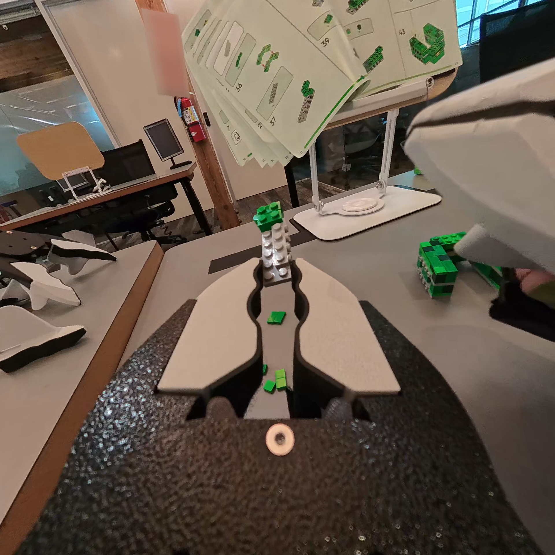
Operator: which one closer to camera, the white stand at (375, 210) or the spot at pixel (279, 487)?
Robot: The spot at pixel (279, 487)
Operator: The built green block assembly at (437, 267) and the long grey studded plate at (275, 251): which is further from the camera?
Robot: The built green block assembly
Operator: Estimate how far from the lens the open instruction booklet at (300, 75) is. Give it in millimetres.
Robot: 269 millimetres
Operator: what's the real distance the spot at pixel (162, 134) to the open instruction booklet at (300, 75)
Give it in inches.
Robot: 103.9 inches
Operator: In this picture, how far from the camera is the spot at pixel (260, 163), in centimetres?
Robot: 32.5 centimetres
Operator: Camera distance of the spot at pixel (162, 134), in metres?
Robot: 2.314 metres
